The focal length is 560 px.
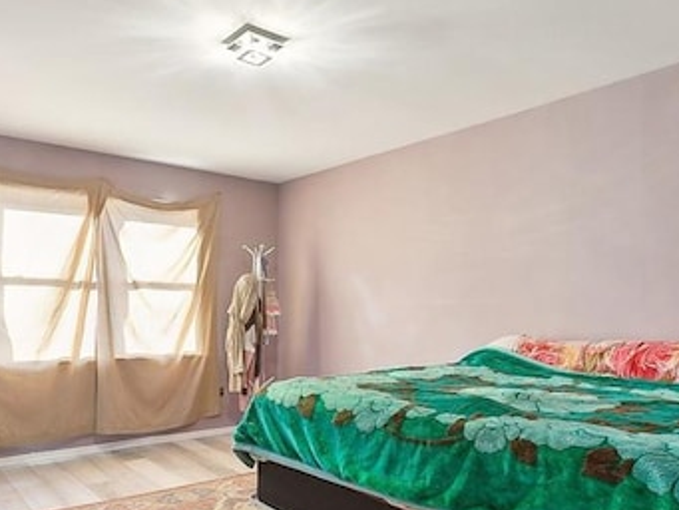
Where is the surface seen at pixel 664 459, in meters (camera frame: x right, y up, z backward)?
(0.73, -0.47, -1.26)

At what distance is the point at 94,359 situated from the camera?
4274 mm

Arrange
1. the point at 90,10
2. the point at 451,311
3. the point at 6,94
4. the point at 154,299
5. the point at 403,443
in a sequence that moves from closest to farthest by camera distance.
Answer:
1. the point at 403,443
2. the point at 90,10
3. the point at 6,94
4. the point at 451,311
5. the point at 154,299

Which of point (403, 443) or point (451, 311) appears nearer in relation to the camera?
point (403, 443)

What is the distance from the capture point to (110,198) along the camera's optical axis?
4409 mm

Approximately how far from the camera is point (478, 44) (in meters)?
2.79

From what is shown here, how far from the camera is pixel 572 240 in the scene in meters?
3.35

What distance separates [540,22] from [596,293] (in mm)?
1474

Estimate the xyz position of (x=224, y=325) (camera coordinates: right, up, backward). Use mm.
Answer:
(-1068, -669, -5067)

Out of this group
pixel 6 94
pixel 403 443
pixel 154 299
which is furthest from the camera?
pixel 154 299

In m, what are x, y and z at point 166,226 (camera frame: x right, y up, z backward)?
(-1.47, 0.22, -4.72)

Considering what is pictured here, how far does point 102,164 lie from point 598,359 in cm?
380

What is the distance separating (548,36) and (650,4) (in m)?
0.40

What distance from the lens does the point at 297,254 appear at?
532 centimetres

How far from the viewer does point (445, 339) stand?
3.94 meters

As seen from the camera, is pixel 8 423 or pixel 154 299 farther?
pixel 154 299

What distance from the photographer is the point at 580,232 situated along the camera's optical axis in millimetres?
3321

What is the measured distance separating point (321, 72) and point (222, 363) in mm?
2984

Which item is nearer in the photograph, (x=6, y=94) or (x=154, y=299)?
(x=6, y=94)

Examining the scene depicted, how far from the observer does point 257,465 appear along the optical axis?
236cm

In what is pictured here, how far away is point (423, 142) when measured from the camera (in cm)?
426

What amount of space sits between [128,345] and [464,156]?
2960mm

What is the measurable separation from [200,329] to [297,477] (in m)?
2.93
